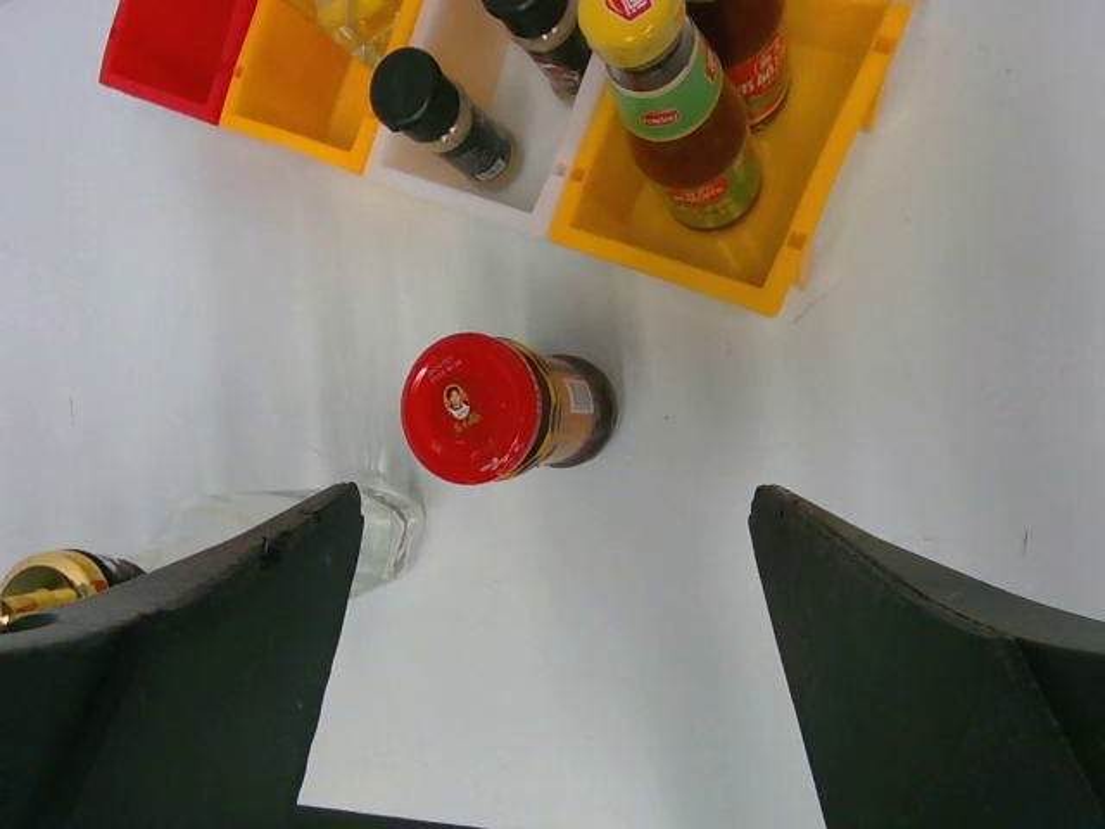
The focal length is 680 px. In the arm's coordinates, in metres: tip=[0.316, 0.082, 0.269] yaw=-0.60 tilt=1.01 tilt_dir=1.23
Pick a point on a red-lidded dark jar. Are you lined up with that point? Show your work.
Red-lidded dark jar: pixel (496, 410)
Going straight down, the gripper lands at: (725, 475)
Error right in the image ≈ -0.073 m
Error up in the image ≈ 0.030 m
Image right, in the arm's axes = (cos(yaw), sin(yaw)) = (cos(-0.60), sin(-0.60)) = (0.825, -0.565)
Image up, in the arm's axes = (-sin(yaw), cos(yaw)) = (0.565, 0.825)
Move = error right × image right + error up × image up = -0.073 × (0.825, -0.565) + 0.030 × (0.565, 0.825) = (-0.043, 0.066) m
Goal = tip + move = (0.316, 0.082) + (-0.043, 0.066) = (0.273, 0.148) m
Length of the move = √((-0.043)² + 0.066²) = 0.079 m
Lined up (within 0.02 m)? 0.079 ≥ 0.02, so no
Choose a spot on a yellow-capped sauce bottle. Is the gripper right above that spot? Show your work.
Yellow-capped sauce bottle: pixel (684, 116)
Going straight down, the gripper lands at: (725, 475)
Error right in the image ≈ 0.009 m, after correcting for the viewing angle (in raw pixels, the point is left of the landing spot)
Error up in the image ≈ 0.137 m
Image right, in the arm's axes = (cos(yaw), sin(yaw)) = (cos(-0.60), sin(-0.60)) = (0.825, -0.565)
Image up, in the arm's axes = (-sin(yaw), cos(yaw)) = (0.565, 0.825)
Move = error right × image right + error up × image up = 0.009 × (0.825, -0.565) + 0.137 × (0.565, 0.825) = (0.085, 0.108) m
Goal = tip + move = (0.316, 0.082) + (0.085, 0.108) = (0.401, 0.190) m
Length of the move = √(0.085² + 0.108²) = 0.137 m
Lined up (within 0.02 m)? 0.137 ≥ 0.02, so no
